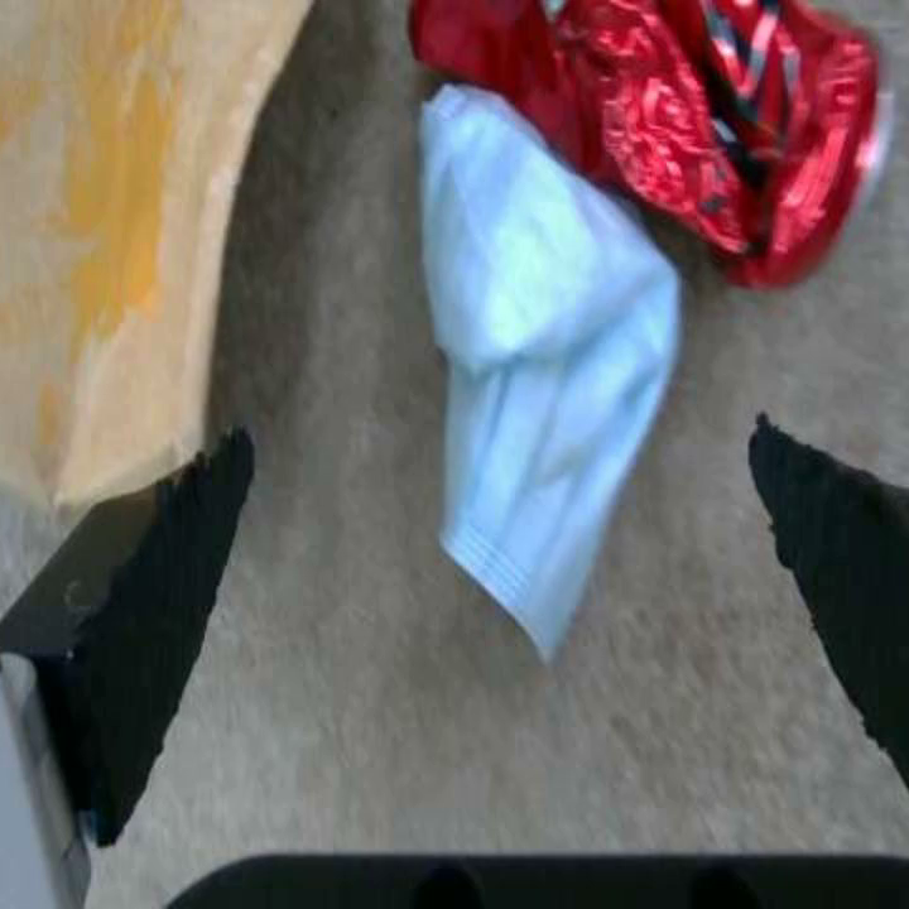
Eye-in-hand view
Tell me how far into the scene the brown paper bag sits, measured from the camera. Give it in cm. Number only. 14.0
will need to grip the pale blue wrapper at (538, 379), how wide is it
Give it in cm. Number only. 6.4
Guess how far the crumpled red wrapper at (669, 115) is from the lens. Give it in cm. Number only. 16.1
